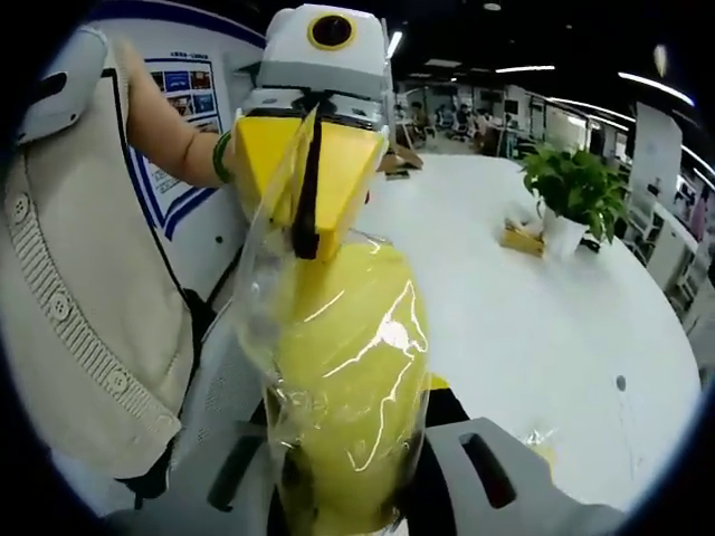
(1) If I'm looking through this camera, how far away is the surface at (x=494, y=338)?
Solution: Depth: 368 millimeters.
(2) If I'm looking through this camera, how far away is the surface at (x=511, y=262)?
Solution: Depth: 527 millimeters.
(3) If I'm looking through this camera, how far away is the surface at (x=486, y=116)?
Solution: Depth: 4065 millimeters.
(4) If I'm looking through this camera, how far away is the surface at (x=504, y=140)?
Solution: Depth: 4185 millimeters.
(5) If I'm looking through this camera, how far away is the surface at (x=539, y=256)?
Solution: Depth: 528 millimeters.
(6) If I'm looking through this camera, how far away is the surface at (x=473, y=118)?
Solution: Depth: 4286 millimeters.
